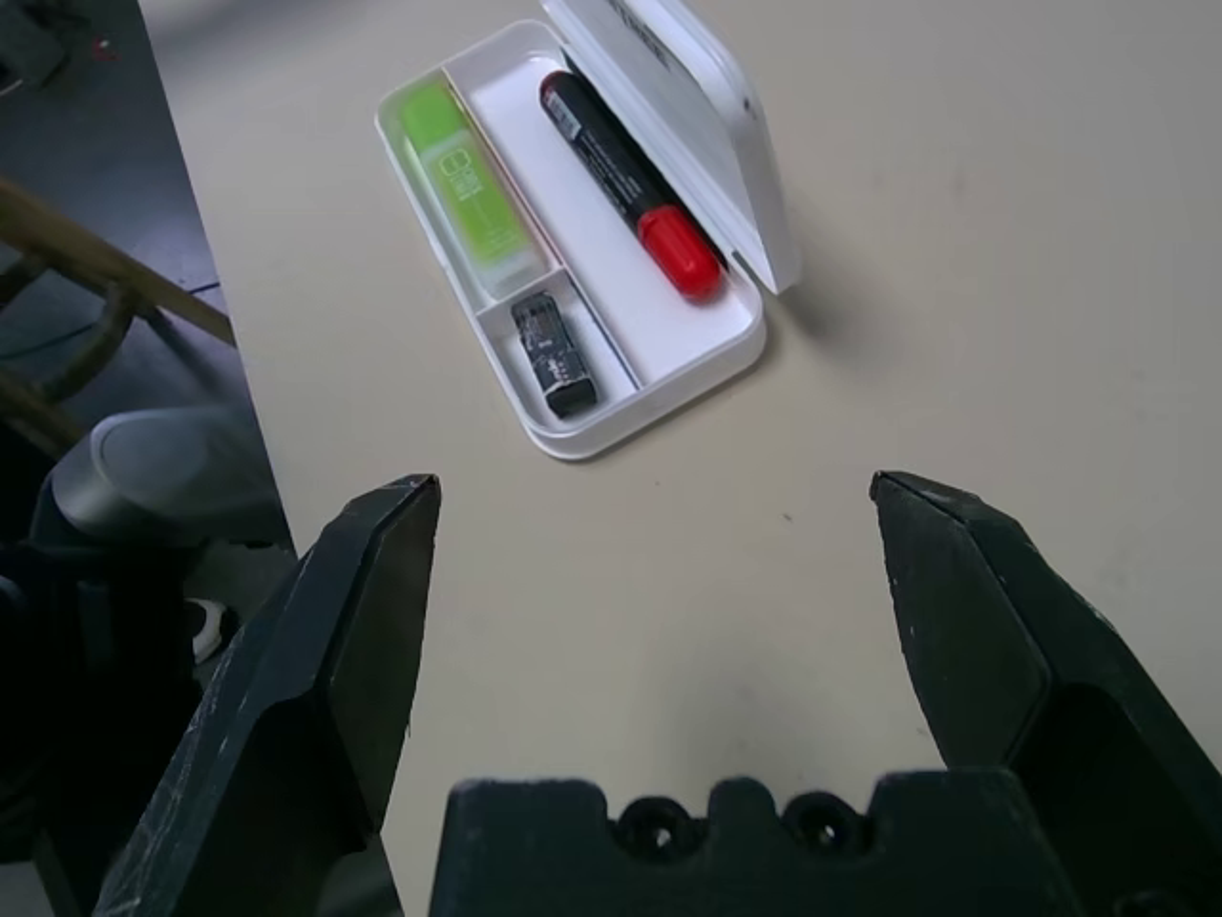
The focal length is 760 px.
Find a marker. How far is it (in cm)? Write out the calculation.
Position in the image: (596, 134)
Opposite edges: (611, 199), (654, 168)
Size in pixels = √((654 − 611)² + (199 − 168)²) = 53 px
Actual size ≈ 1.9 cm
Depth = focal length × actual size / size in pixels = 760 × 1.9 / 53 = 27.2 cm
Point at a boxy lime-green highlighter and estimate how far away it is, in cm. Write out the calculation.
Position in the image: (499, 247)
Opposite edges: (441, 202), (496, 175)
Size in pixels = √((496 − 441)² + (202 − 175)²) = 61 px
Actual size ≈ 2.4 cm
Depth = focal length × actual size / size in pixels = 760 × 2.4 / 61 = 29.9 cm
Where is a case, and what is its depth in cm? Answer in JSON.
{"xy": [655, 348], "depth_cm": 24.8}
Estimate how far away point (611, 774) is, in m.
0.197
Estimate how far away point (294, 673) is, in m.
0.076
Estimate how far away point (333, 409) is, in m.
0.275
